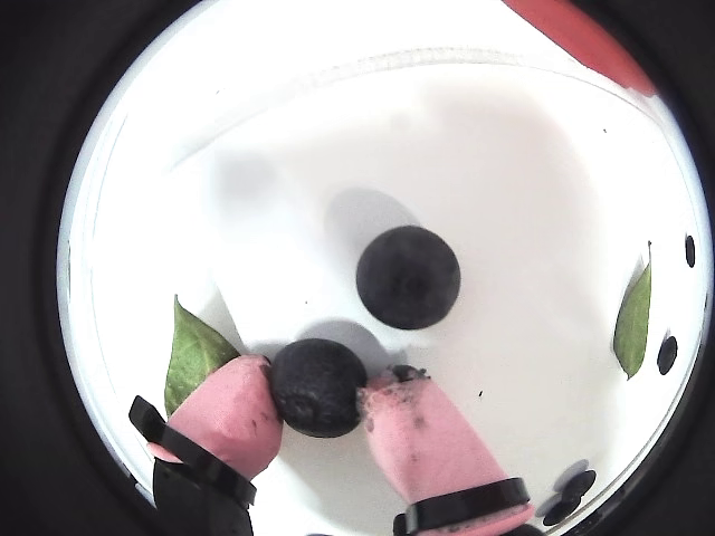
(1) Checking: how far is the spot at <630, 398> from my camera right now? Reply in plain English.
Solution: Depth: 5 in.
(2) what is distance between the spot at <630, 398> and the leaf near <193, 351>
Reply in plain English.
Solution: ~5 in
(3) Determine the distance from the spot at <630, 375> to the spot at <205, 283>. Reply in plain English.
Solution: Approximately 5 in.
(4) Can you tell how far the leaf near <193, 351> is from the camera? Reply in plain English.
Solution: Roughly 5 in from the viewpoint.
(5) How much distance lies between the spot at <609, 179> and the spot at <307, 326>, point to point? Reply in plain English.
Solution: It's about 4 in.
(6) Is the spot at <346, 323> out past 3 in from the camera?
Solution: yes
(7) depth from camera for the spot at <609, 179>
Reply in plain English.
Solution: Maybe 5 in.
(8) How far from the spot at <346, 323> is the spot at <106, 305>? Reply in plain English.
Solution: Estimated: 3 in.
